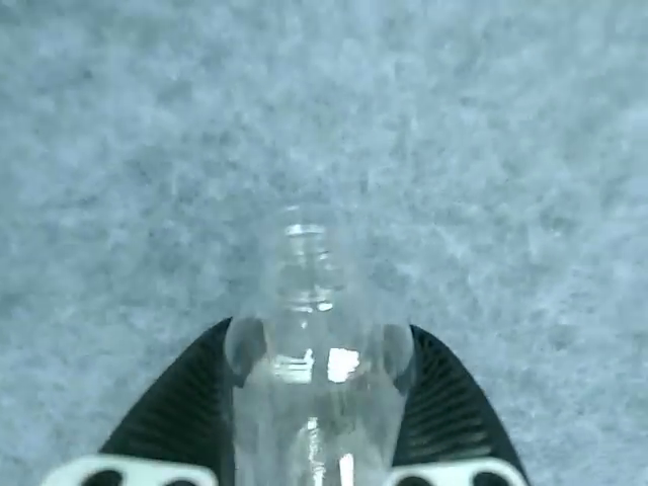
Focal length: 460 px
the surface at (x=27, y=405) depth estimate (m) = 0.140
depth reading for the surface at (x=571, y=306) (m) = 0.121
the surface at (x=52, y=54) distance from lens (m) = 0.098
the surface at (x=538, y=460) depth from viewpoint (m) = 0.144
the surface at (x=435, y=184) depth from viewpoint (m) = 0.108
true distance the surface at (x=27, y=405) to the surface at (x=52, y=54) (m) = 0.105
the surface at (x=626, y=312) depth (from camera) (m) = 0.121
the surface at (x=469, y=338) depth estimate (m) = 0.126
